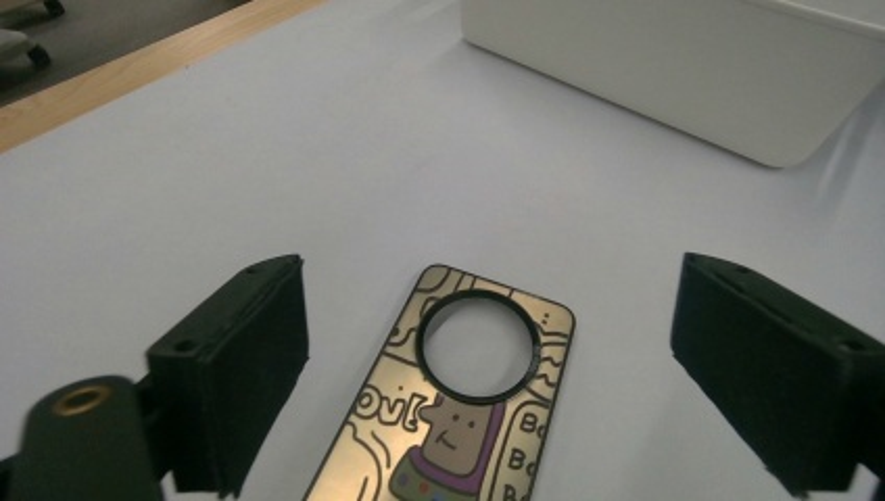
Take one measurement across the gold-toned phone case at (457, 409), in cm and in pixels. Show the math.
True size ≈ 7.6 cm
Opposite edges: (369, 380), (543, 438)
Size in pixels = √((543 − 369)² + (438 − 380)²) = 183 px
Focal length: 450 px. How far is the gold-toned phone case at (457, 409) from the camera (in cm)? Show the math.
Distance from the camera = focal length × true size / size in pixels = 450 × 7.6 / 183 = 18.7 cm
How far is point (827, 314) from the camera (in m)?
0.070
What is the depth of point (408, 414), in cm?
18.7
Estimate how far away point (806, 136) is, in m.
0.259
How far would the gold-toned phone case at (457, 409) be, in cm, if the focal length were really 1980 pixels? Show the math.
Distance from the camera = focal length × true size / size in pixels = 1980 × 7.6 / 183 = 82.2 cm
